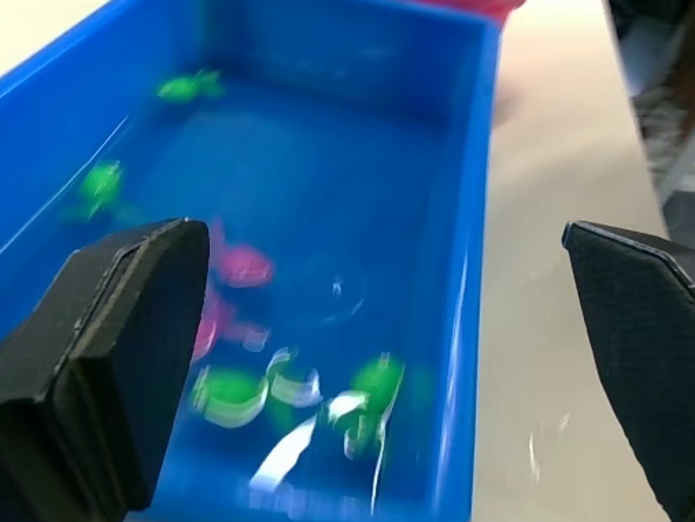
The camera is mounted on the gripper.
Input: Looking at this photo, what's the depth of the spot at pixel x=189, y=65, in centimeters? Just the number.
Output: 32.4
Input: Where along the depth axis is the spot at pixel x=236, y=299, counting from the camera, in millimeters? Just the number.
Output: 225
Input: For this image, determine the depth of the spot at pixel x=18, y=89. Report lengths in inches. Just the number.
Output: 8.1
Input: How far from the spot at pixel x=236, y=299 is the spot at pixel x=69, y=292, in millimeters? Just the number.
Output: 160
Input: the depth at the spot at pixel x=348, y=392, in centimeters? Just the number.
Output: 20.1
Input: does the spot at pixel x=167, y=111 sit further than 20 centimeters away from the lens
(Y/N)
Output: Y
